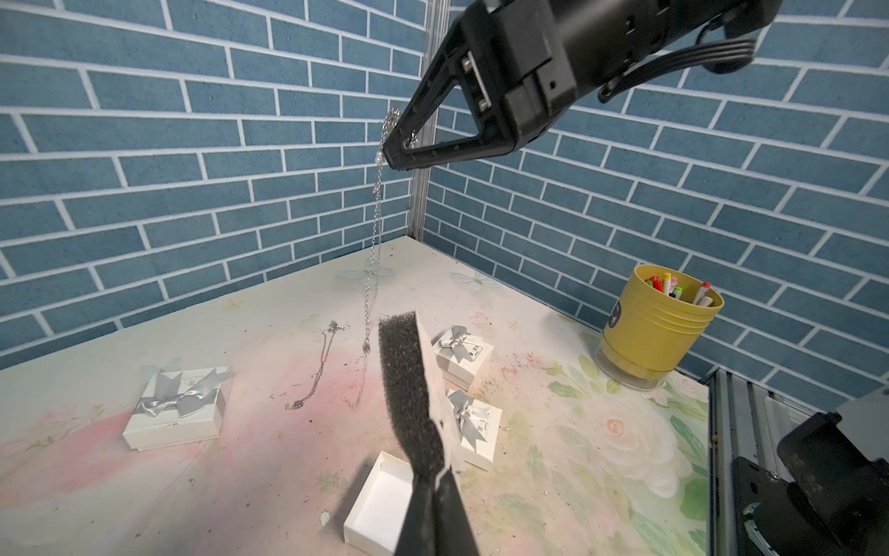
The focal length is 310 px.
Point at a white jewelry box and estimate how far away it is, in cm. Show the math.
Location: (461, 371)
Endpoints: (437, 341), (480, 369)
Apparent size = √((480 - 437)² + (369 - 341)²) = 51 px
Real size ≈ 7.1 cm
Depth = focal length × real size / apparent size = 310 × 7.1 / 51 = 43.2 cm
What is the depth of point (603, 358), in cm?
51.5
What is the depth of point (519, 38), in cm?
13.3
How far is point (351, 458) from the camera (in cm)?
34.0
